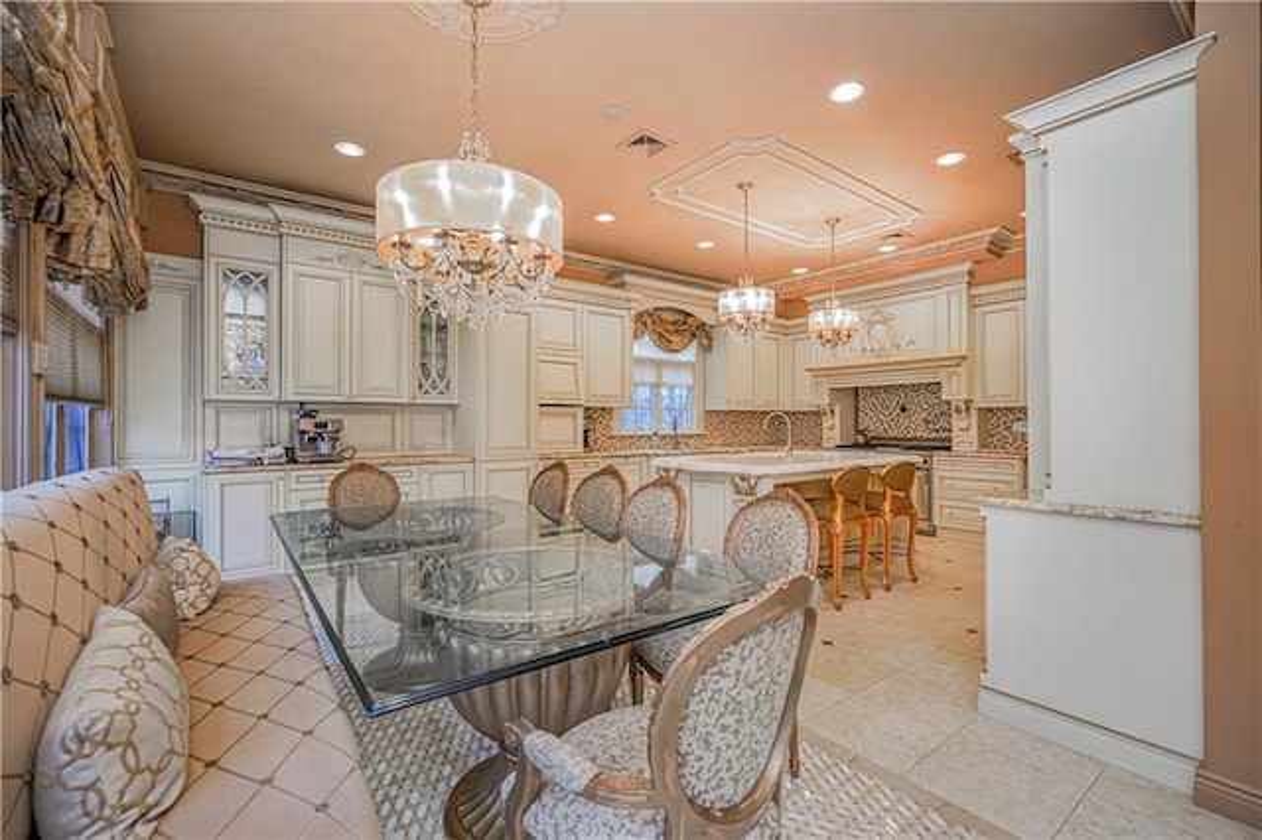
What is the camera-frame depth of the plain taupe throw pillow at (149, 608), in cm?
170.8
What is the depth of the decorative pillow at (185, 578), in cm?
225.2
